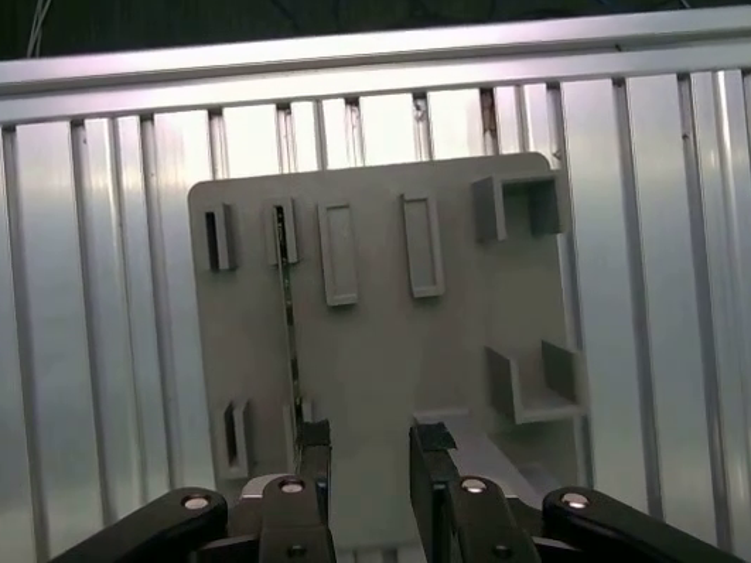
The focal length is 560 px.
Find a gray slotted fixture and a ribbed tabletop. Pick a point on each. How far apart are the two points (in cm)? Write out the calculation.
Gray slotted fixture: at (451, 310), depth ≈ 31.7 cm
Ribbed tabletop: at (57, 310), depth ≈ 32.1 cm
Offset in the image plane ≈ 22.7 cm
Depth offset = 32.1 − 31.7 = 0.4 cm
Total distance = √(offset in the image plane² + depth offset²) = √(22.7² + 0.4²) = 22.7 cm
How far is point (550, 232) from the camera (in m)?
0.296
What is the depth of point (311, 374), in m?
0.315
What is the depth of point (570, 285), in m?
0.328
